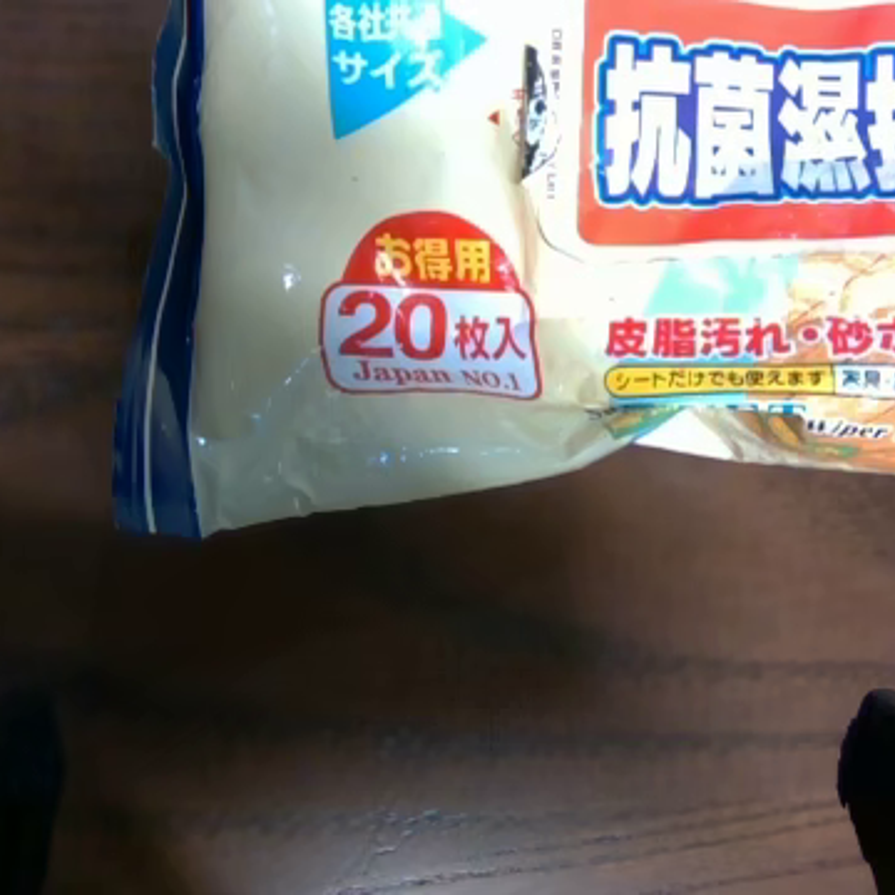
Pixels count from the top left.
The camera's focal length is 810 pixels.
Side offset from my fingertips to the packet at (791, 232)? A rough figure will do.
That's 6 cm right.

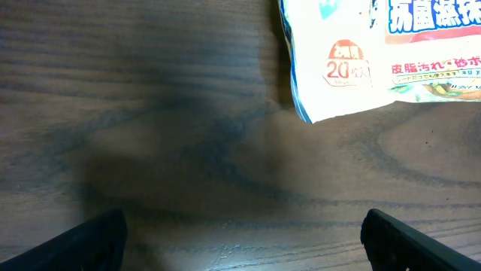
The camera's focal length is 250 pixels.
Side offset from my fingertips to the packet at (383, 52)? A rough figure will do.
That's 9 cm right.

